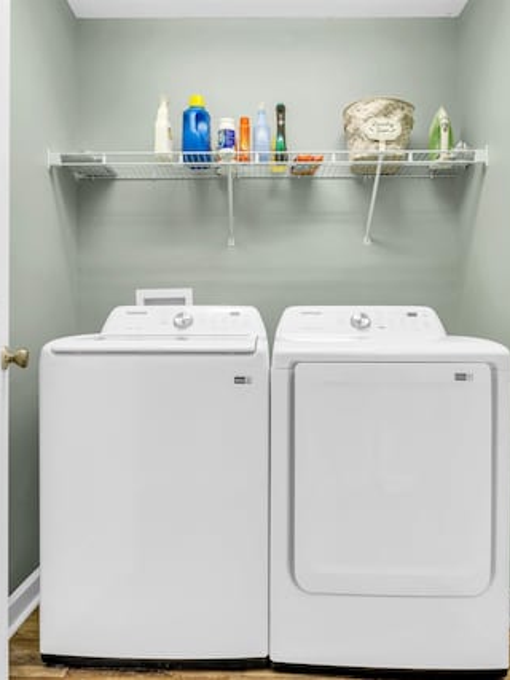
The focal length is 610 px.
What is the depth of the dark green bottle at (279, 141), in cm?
231.6
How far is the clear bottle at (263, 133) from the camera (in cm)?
228.1
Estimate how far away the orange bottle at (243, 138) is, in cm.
231.4
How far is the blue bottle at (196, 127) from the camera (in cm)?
226.4
